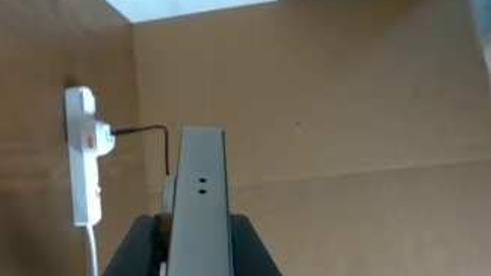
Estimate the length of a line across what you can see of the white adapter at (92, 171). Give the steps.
Physical span ≈ 20.7 cm
Opposite edges: (86, 87), (97, 222)
Span in the image = √((97 − 86)² + (222 − 87)²) = 135 px
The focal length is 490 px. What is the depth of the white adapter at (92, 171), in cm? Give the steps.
Depth = focal length × physical span / span in the image = 490 × 20.7 / 135 = 75.1 cm
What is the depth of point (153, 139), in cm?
114.3
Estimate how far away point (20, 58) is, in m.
0.626
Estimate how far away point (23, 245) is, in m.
0.568
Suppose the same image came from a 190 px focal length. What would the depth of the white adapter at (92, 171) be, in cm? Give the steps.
Depth = focal length × physical span / span in the image = 190 × 20.7 / 135 = 29.1 cm
